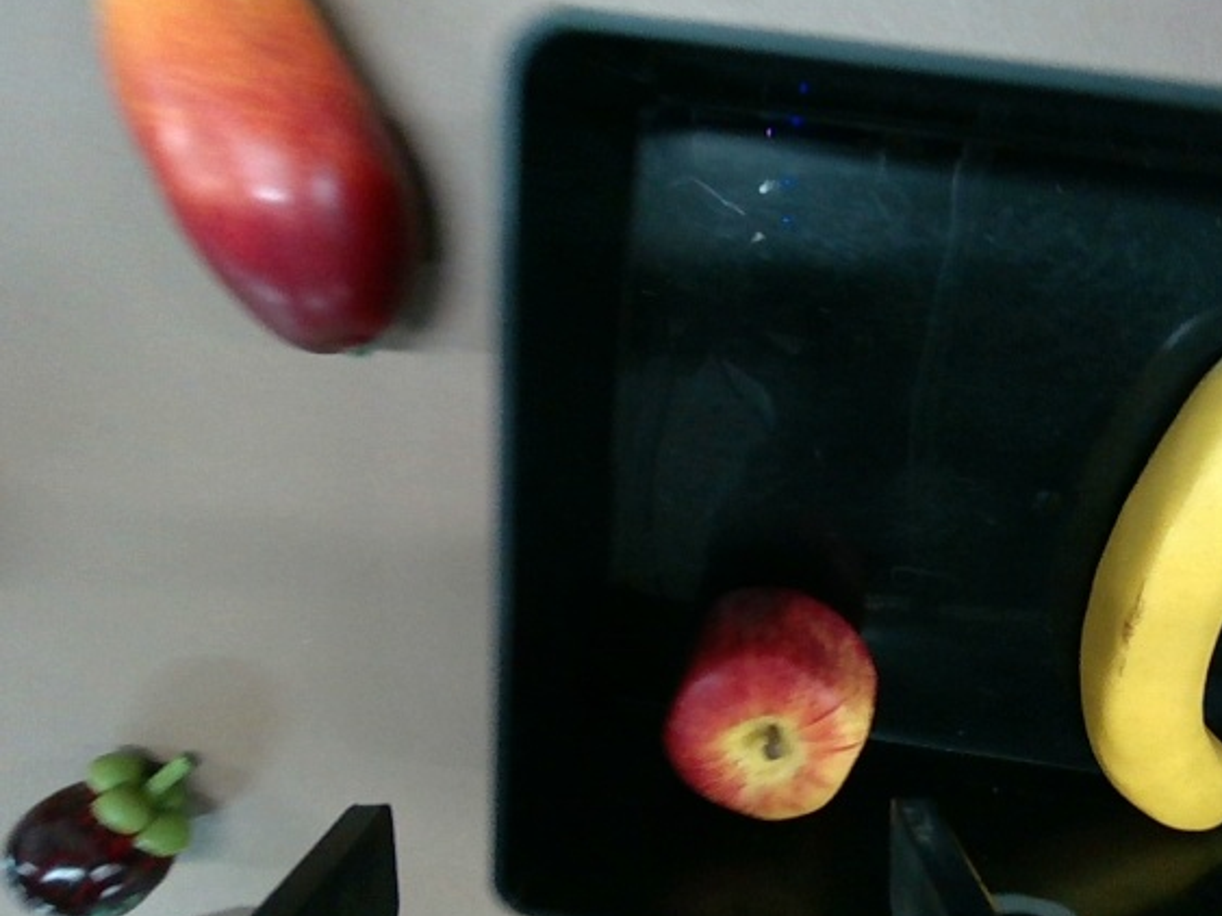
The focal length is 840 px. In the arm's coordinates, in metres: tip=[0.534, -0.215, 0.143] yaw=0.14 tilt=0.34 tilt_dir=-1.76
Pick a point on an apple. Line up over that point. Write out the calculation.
Apple: pixel (771, 704)
Spot straight below the gripper: (718, 508)
Offset right in the picture ≈ 0.022 m
Offset up in the picture ≈ -0.035 m
Picture right, in the arm's axes = (cos(yaw), sin(yaw)) = (cos(0.14), sin(0.14)) = (0.990, 0.140)
Picture up, in the arm's axes = (-sin(yaw), cos(yaw)) = (-0.140, 0.990)
Move = offset right · picture right + offset up · picture up = 0.022 · (0.990, 0.140) + (-0.035) · (-0.140, 0.990) = (0.027, -0.032) m
Goal = tip + move = (0.534, -0.215) + (0.027, -0.032) = (0.561, -0.247) m
Length of the move = √(0.027² + (-0.032)²) = 0.042 m
Lined up already (within 0.02 m)? 0.042 ≥ 0.02, so no
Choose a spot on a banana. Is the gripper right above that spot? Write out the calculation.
Banana: pixel (1199, 591)
Spot straight below the gripper: (718, 508)
Offset right in the picture ≈ 0.151 m
Offset up in the picture ≈ -0.006 m
Picture right, in the arm's axes = (cos(yaw), sin(yaw)) = (cos(0.14), sin(0.14)) = (0.990, 0.140)
Picture up, in the arm's axes = (-sin(yaw), cos(yaw)) = (-0.140, 0.990)
Move = offset right · picture right + offset up · picture up = 0.151 · (0.990, 0.140) + (-0.006) · (-0.140, 0.990) = (0.150, 0.015) m
Goal = tip + move = (0.534, -0.215) + (0.150, 0.015) = (0.684, -0.200) m
Length of the move = √(0.150² + 0.015²) = 0.151 m
Lined up (within 0.02 m)? 0.151 ≥ 0.02, so no
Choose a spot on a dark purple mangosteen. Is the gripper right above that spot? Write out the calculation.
Dark purple mangosteen: pixel (98, 838)
Spot straight below the gripper: (718, 508)
Offset right in the picture ≈ -0.252 m
Offset up in the picture ≈ -0.136 m
Picture right, in the arm's axes = (cos(yaw), sin(yaw)) = (cos(0.14), sin(0.14)) = (0.990, 0.140)
Picture up, in the arm's axes = (-sin(yaw), cos(yaw)) = (-0.140, 0.990)
Move = offset right · picture right + offset up · picture up = -0.252 · (0.990, 0.140) + (-0.136) · (-0.140, 0.990) = (-0.230, -0.170) m
Goal = tip + move = (0.534, -0.215) + (-0.230, -0.170) = (0.304, -0.385) m
Length of the move = √((-0.230)² + (-0.170)²) = 0.286 m
Lined up (within 0.02 m)? 0.286 ≥ 0.02, so no
